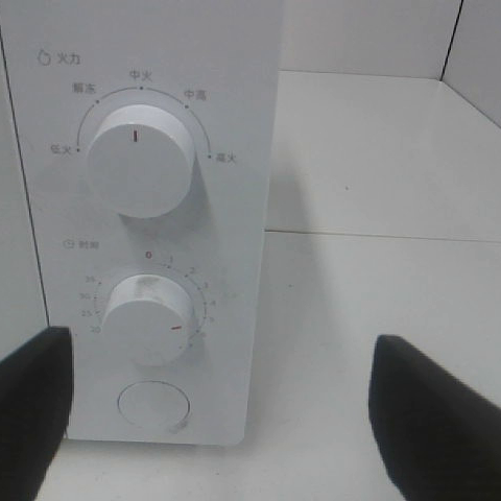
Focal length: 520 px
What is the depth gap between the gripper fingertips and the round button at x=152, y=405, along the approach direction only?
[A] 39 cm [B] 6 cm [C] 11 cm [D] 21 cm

C

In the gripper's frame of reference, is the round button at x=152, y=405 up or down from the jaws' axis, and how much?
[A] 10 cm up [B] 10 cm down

B

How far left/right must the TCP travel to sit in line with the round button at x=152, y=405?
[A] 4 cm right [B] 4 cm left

B

